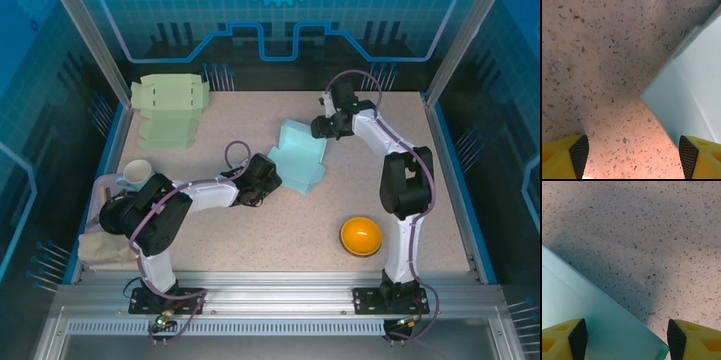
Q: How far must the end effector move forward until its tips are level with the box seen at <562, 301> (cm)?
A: 1.1 centimeters.
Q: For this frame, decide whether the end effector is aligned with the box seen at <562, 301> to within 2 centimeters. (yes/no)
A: No.
